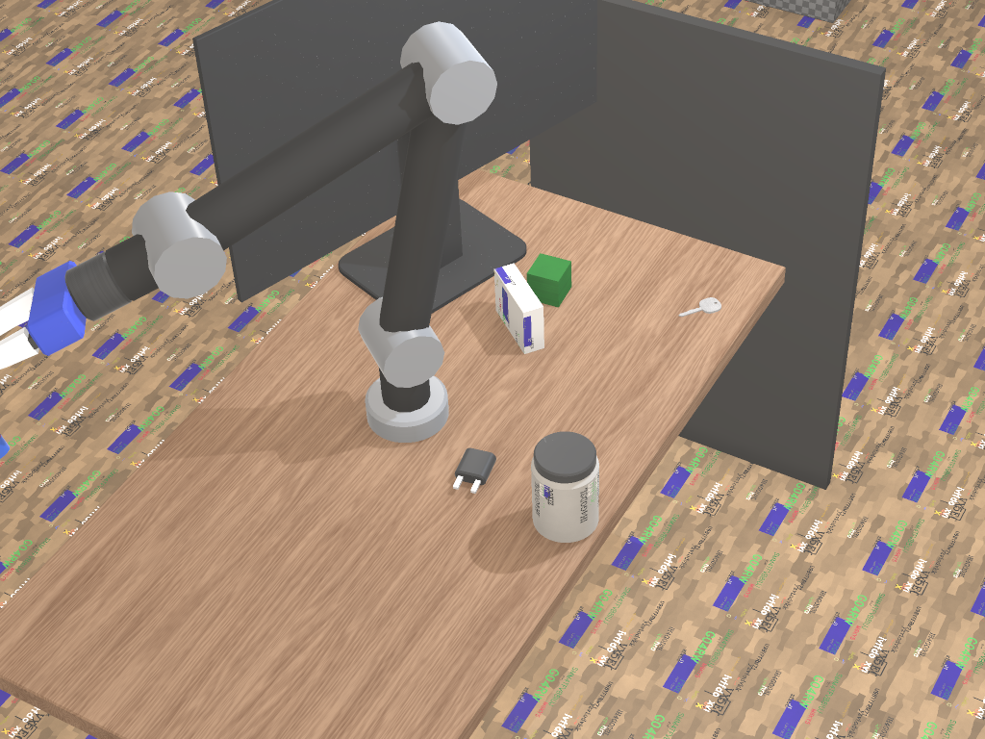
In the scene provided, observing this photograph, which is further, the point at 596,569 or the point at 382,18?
the point at 596,569

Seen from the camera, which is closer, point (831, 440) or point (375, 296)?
point (375, 296)

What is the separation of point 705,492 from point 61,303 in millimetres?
1504

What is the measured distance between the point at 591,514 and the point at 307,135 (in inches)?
21.14

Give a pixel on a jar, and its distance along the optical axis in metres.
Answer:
(565, 487), 2.000 metres

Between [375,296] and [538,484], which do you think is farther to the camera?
[375,296]

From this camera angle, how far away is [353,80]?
2.166m

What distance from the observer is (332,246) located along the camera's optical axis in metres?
2.290

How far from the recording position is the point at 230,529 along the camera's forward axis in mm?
2102

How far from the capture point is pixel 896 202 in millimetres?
3629

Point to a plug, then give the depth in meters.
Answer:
[474, 468], 2.136 meters

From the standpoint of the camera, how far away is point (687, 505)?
3.048m

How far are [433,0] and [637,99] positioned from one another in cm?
62.5

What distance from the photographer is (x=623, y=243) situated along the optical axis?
2.461 m

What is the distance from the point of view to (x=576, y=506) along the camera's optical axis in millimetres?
2022

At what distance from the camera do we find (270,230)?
7.212 ft

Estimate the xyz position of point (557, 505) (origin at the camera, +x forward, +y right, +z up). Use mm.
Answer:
(2020, 73, -153)

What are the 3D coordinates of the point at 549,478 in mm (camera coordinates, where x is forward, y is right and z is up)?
(2000, 64, -121)

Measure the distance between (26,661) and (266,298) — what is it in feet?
5.181
